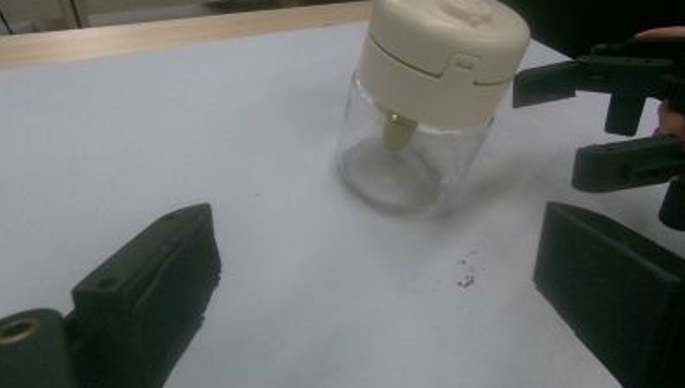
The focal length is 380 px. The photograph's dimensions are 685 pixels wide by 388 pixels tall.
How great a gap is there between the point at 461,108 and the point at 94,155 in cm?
21.0

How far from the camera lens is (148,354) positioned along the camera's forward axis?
66 millimetres

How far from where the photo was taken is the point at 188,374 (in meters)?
0.151

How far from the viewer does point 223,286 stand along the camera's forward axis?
0.182 meters

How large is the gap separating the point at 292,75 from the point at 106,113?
0.149 meters

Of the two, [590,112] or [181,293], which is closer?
[181,293]

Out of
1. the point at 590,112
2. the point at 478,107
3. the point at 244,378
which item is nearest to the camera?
the point at 244,378

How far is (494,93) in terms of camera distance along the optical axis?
18.2 cm

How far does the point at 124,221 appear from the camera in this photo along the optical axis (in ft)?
0.642

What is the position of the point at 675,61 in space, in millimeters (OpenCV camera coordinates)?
(188, -75, 214)

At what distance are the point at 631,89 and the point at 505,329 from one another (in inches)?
6.56

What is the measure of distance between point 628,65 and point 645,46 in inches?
0.62

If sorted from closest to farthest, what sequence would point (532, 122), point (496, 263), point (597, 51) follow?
point (496, 263) < point (597, 51) < point (532, 122)

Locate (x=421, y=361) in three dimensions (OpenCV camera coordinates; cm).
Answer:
(3.7, 7.8, 17.6)

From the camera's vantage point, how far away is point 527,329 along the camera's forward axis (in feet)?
0.655

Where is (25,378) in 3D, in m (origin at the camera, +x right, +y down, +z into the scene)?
(-0.042, 0.025, 0.049)

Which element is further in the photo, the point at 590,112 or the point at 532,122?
the point at 590,112

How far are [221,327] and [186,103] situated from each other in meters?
0.176

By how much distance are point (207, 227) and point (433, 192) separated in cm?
16.4

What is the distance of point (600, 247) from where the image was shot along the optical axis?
7.4 centimetres

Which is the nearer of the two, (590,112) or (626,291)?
(626,291)

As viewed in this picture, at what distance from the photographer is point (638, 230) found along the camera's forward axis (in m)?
0.279

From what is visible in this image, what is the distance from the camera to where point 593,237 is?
7.6cm
